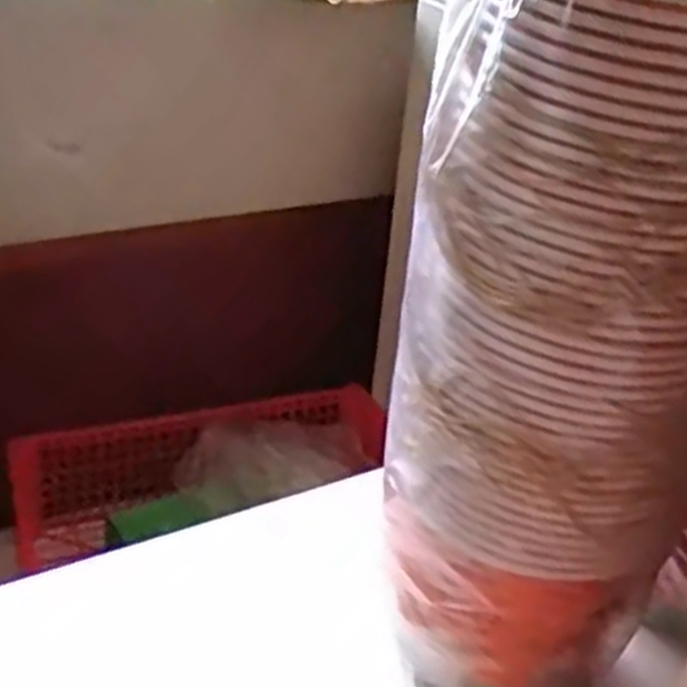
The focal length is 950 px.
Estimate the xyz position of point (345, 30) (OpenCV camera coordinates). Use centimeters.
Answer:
(0.2, -39.2, 118.2)

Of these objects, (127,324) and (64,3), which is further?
(127,324)

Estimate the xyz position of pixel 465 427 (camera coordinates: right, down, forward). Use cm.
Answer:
(6.3, 4.3, 48.9)

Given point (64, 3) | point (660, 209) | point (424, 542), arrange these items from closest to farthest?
1. point (660, 209)
2. point (424, 542)
3. point (64, 3)

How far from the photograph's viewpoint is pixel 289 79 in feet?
3.997

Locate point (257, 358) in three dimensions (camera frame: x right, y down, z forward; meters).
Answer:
(-0.123, 0.021, 1.371)

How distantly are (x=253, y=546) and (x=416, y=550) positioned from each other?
0.654ft

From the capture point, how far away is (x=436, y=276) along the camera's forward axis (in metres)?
0.492

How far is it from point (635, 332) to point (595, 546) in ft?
0.443

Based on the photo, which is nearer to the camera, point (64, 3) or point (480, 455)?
point (480, 455)

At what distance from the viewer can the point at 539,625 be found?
0.559 metres

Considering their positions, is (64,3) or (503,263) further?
(64,3)

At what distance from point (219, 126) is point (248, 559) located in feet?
2.182

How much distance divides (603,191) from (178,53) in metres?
0.778

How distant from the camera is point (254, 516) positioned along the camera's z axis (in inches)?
28.75

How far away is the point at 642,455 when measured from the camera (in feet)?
1.577

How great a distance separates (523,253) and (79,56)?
27.23 inches

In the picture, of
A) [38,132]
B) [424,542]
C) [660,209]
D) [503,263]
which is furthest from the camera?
[38,132]

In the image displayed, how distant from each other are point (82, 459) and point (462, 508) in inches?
30.15

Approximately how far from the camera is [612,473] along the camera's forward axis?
1.580ft

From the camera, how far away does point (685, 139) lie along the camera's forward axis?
0.396 metres

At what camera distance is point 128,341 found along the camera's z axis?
3.982ft

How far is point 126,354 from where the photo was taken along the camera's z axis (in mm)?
1225
